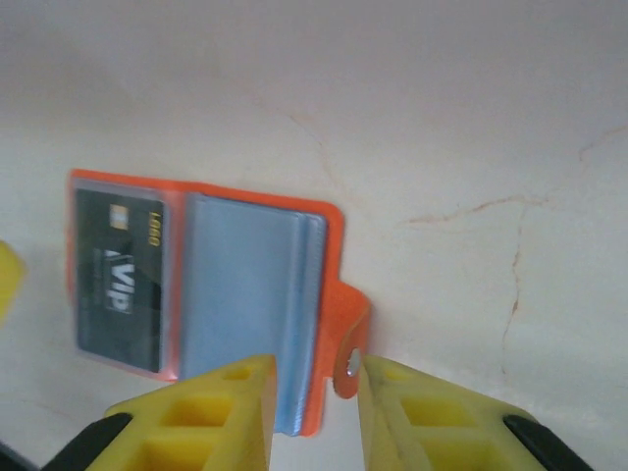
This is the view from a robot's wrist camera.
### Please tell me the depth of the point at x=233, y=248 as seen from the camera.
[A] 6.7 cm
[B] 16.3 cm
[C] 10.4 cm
B

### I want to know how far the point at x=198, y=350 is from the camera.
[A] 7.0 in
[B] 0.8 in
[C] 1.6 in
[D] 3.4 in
A

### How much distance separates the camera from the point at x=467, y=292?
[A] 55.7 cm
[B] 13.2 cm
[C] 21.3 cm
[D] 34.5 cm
B

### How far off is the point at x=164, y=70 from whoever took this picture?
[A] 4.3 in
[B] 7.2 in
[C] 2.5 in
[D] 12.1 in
B

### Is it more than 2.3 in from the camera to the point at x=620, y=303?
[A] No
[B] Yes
B

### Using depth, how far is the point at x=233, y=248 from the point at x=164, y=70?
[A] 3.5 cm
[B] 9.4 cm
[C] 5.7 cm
B

